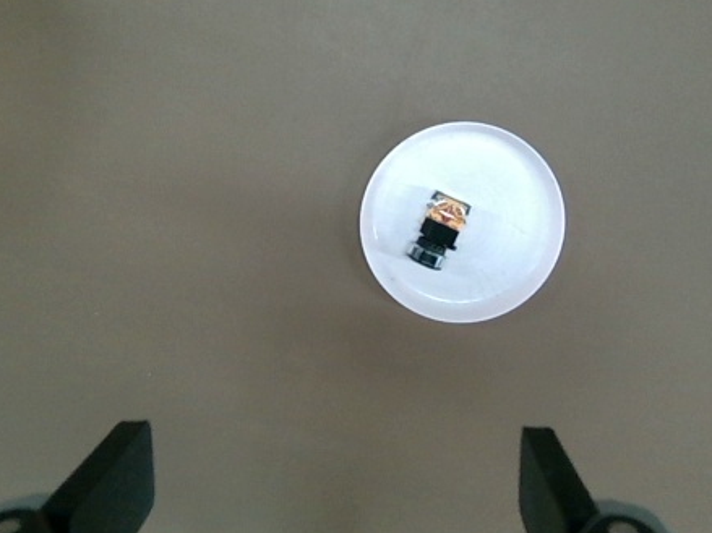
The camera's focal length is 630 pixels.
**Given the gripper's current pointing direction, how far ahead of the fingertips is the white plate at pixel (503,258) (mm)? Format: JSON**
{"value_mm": 420}

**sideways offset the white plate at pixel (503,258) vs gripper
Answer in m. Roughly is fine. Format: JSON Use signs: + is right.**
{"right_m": 0.13}

